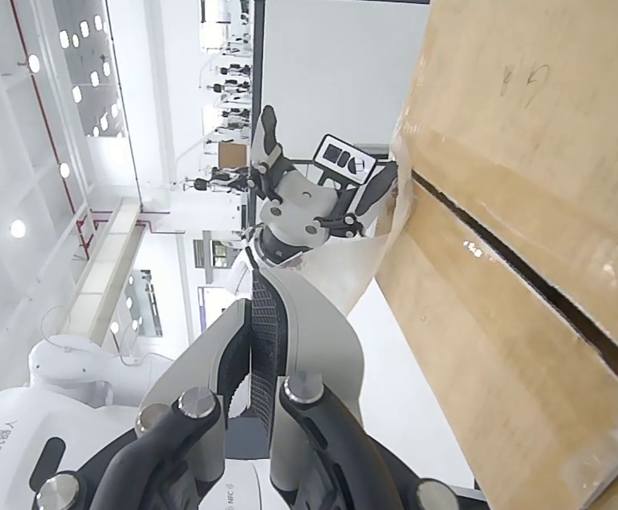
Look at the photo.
Question: Along the viewing direction, how far away is the surface at <597, 143>?
Answer: Looking through the camera, the surface at <597, 143> is about 7 in away.

Question: What's the range from the camera to the surface at <285, 12>?
Answer: As far as I can tell, the surface at <285, 12> is 31 in from the camera.

Question: is the surface at <426, 306> further away than 16 in from cam
(Y/N)
Answer: N

Question: From the surface at <285, 12>, how far is the surface at <597, 143>?
Answer: In the real scene, the surface at <285, 12> and the surface at <597, 143> are separated by 31 in, point to point.

Question: Please report the distance between the lens and the surface at <590, 97>.
Answer: The distance between the lens and the surface at <590, 97> is 7 in.

Question: Tell me the distance from the viewpoint to the surface at <497, 169>.
Answer: The range from the camera to the surface at <497, 169> is 9 in.

